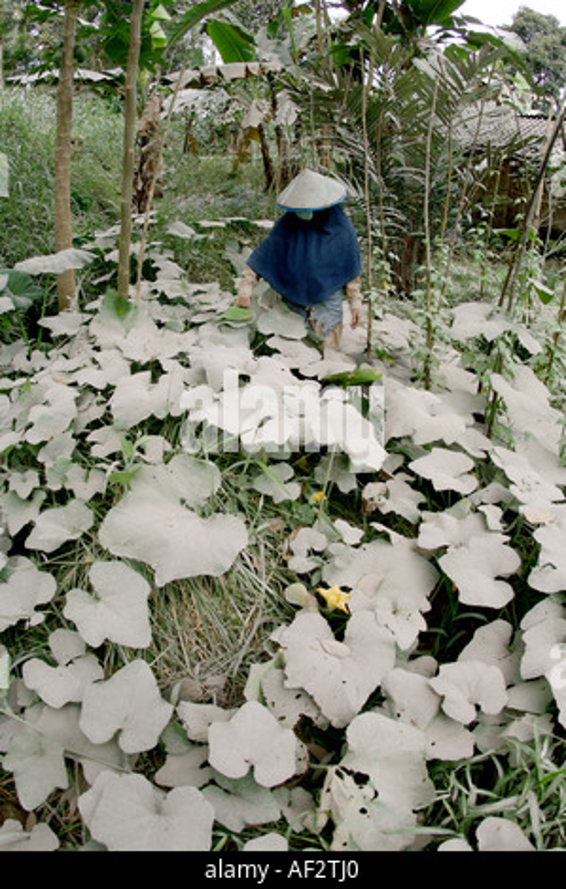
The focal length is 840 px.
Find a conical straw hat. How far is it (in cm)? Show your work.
Location: (311, 191)
Opposite edges: (277, 199), (343, 188)
Apparent size = √((343 - 277)² + (199 - 188)²) = 67 px
Real size ≈ 38.7 cm
Distance from the camera = focal length · real size / apparent size = 840 · 38.7 / 67 = 485.2 cm
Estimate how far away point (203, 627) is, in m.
3.81
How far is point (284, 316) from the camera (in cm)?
521.1
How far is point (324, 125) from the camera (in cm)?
573.7
